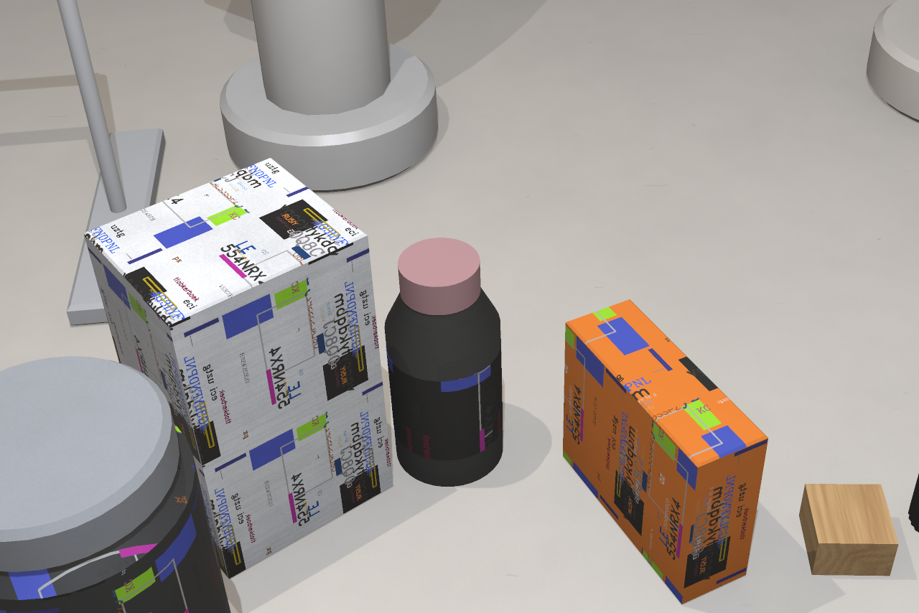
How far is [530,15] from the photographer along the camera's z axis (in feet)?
2.706

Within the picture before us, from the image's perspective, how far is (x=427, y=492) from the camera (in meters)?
0.500

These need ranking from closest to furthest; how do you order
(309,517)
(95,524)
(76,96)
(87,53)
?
(95,524) → (309,517) → (87,53) → (76,96)

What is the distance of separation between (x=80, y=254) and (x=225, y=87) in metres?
0.135

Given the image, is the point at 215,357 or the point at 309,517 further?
the point at 309,517

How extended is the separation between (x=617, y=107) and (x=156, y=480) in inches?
18.61

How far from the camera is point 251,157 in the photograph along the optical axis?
2.193ft

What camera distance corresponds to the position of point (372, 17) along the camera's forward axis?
2.128 ft

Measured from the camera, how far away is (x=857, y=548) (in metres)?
0.451

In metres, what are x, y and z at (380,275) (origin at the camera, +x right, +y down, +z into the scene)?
(-0.038, -0.015, 0.611)

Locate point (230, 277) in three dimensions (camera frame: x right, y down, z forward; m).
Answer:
(-0.074, -0.009, 0.408)

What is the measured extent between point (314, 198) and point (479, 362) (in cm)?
8.6

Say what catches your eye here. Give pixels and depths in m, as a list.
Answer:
- bottle (444,365): 0.461 m

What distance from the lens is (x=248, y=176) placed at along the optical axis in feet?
1.494

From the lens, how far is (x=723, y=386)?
54.1 cm

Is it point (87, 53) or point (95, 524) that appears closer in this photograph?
point (95, 524)

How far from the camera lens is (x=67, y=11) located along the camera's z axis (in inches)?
22.49

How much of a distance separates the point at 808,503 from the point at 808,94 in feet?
1.108
